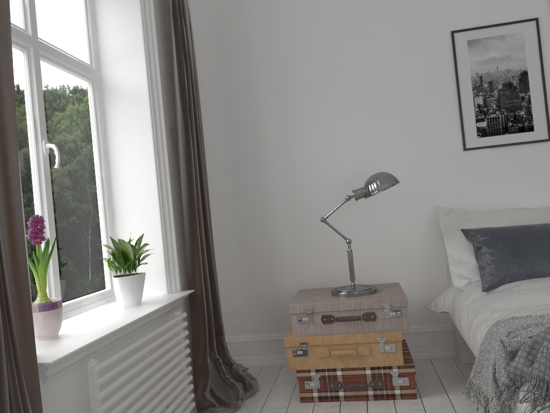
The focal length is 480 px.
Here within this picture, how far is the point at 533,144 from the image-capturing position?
10.2 ft

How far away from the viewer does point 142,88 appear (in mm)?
2704

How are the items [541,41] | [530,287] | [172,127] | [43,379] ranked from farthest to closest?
1. [541,41]
2. [172,127]
3. [530,287]
4. [43,379]

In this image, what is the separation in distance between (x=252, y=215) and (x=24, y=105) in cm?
170

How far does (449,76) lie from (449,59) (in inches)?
4.6

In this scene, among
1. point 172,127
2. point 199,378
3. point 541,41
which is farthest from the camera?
point 541,41

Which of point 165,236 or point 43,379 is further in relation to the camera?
point 165,236

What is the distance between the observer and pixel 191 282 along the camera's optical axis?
2773 millimetres

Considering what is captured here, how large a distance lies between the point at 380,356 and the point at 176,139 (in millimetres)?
1750

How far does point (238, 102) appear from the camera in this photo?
3464 millimetres

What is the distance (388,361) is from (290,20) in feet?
7.76

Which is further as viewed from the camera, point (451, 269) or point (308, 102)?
point (308, 102)

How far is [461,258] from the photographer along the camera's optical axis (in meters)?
2.82

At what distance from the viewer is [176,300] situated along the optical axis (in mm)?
2538

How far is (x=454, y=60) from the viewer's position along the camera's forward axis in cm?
320

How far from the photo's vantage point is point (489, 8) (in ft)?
10.4

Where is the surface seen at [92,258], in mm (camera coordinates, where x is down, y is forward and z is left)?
(280, 2549, 976)

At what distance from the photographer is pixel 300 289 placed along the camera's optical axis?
3.38 metres

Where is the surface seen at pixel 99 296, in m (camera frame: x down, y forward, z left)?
(0.48, 2.54, 0.94)

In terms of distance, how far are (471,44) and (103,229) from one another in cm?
263

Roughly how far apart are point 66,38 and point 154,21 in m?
0.51

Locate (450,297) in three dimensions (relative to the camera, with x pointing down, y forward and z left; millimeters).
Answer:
(555, 2921, -1076)

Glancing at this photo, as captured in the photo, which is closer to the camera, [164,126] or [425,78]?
[164,126]
